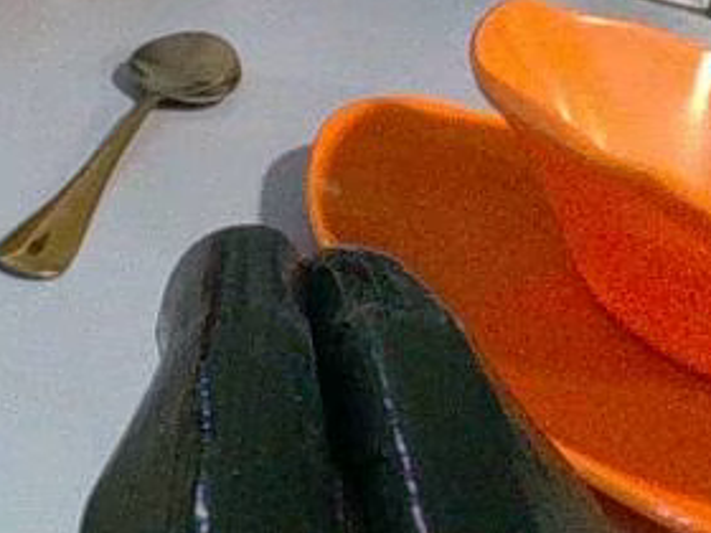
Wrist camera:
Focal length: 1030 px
In this image, the depth of the spot at pixel 39,234 is roughly 25.8 cm.
In camera coordinates, the spot at pixel 636,364 has a depth of 27.1 cm.
Along the camera's viewing axis, the spot at pixel 285,194 is 31.9 cm out.
